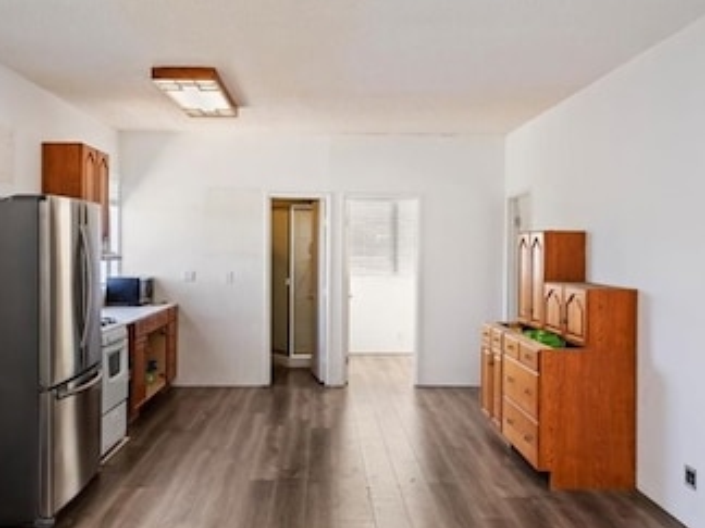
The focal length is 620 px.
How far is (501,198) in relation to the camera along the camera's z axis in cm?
633

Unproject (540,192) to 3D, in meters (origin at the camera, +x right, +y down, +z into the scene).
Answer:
(1.60, -0.62, 5.33)

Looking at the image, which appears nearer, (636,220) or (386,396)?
(636,220)

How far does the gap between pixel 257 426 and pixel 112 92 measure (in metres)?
2.82

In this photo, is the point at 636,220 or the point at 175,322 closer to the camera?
the point at 636,220

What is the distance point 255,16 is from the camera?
2.97m

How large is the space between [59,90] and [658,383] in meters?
4.44

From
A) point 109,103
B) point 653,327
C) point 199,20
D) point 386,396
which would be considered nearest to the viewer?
point 199,20

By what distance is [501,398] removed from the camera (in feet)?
14.8

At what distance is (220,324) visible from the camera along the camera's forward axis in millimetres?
6226

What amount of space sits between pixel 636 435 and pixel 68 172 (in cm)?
417

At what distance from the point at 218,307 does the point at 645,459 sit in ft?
13.3

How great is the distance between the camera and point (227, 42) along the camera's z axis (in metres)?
3.36

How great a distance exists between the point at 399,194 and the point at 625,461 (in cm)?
334

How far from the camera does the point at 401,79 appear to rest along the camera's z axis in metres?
4.13

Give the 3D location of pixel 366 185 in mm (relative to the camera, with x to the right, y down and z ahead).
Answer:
(131, -806, 6256)

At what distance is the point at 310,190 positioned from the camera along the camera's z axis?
626 centimetres

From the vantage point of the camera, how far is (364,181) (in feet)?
20.5

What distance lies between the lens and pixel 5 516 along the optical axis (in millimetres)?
3078

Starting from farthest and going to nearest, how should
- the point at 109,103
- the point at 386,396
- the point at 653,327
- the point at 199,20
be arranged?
the point at 386,396
the point at 109,103
the point at 653,327
the point at 199,20

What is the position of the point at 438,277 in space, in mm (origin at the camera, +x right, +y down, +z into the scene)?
(865, 124, 6343)

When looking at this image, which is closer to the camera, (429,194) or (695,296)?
(695,296)

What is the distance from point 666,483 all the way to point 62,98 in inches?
192
